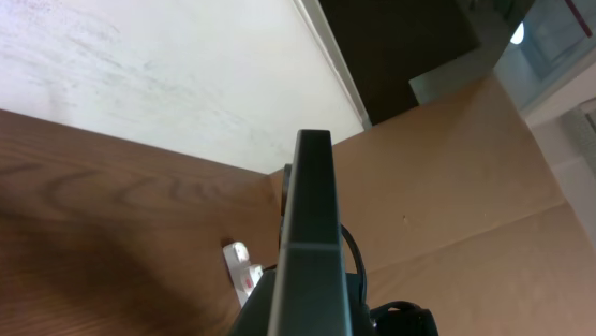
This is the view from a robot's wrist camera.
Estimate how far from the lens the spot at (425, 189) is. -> 102.4 cm
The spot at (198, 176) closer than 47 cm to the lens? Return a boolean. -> false
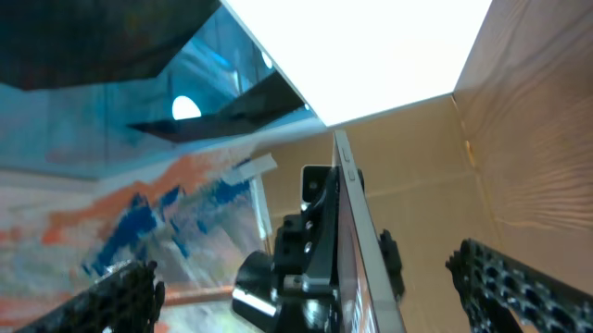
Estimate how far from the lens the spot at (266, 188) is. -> 93.8 cm
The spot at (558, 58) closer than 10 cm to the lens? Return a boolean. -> false
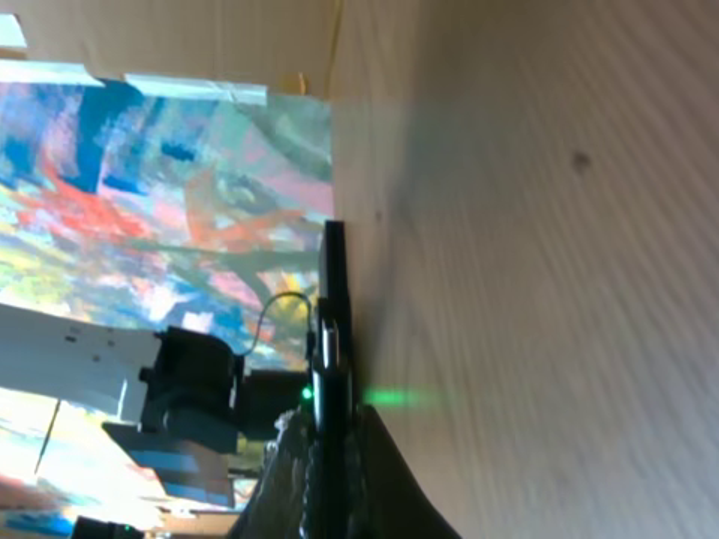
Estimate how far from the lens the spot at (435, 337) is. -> 22.1 cm
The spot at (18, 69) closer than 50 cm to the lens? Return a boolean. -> false
